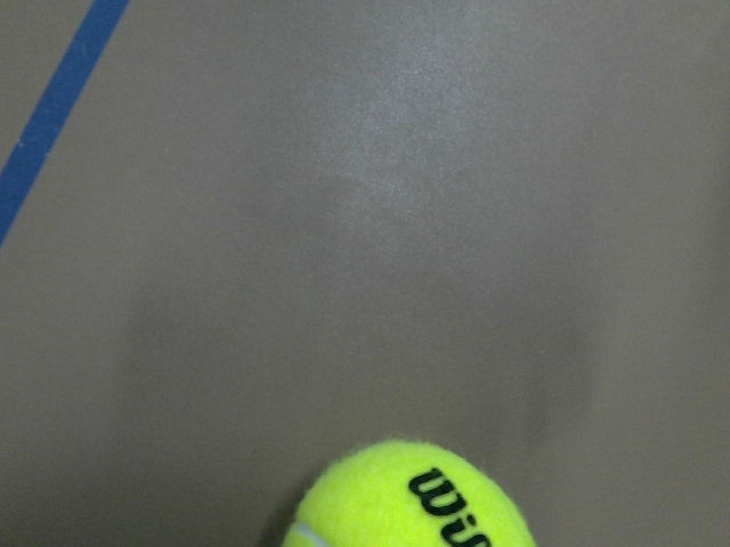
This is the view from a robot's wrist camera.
Measured from the camera, the surface at (335, 94) is 18.5 cm away.
The actual distance between the surface at (491, 425) and the surface at (35, 259) is close to 15.7 cm.
Relative to the camera, the surface at (219, 524) sits at a depth of 16.4 cm.
The surface at (238, 210) appears at a camera distance of 17.5 cm.
The picture puts the surface at (35, 259) at a depth of 16.3 cm.
From the viewpoint of this photo, the surface at (491, 425) is 18.2 cm away.
The depth of the surface at (635, 76) is 20.8 cm.
Measured from the camera, the surface at (703, 307) is 20.2 cm away.
